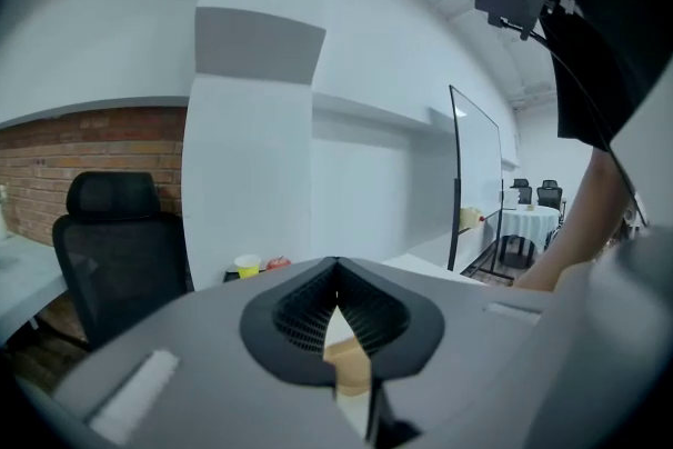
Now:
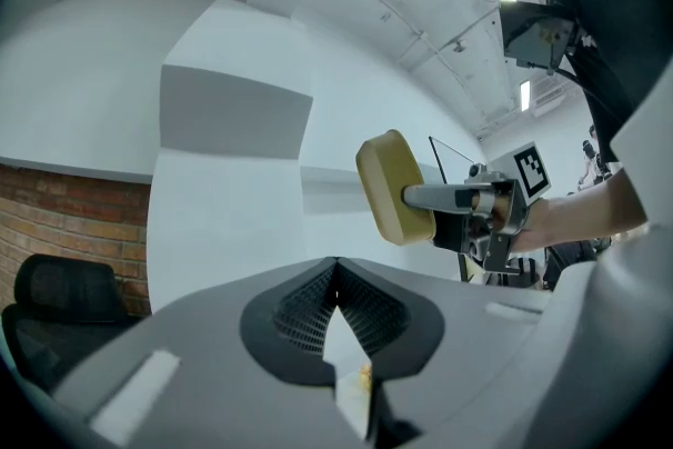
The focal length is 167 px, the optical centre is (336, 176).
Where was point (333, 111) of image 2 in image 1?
[351, 47]
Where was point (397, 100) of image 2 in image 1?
[424, 46]
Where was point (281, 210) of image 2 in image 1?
[292, 125]
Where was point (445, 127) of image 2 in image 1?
[477, 86]
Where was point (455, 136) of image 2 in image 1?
[487, 97]
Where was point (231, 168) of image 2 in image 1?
[253, 88]
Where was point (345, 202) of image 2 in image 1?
[355, 134]
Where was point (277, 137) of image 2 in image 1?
[293, 63]
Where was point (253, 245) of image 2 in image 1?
[266, 150]
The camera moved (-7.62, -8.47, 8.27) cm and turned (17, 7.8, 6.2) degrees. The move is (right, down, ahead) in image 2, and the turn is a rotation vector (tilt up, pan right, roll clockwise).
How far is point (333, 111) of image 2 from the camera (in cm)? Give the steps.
Same point in image 1: (351, 47)
Lens distortion: too large to triangulate
Estimated depth ≈ 77.1 cm
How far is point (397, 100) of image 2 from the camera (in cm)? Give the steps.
Same point in image 1: (424, 46)
Lens distortion: too large to triangulate
Estimated depth ≈ 125.3 cm
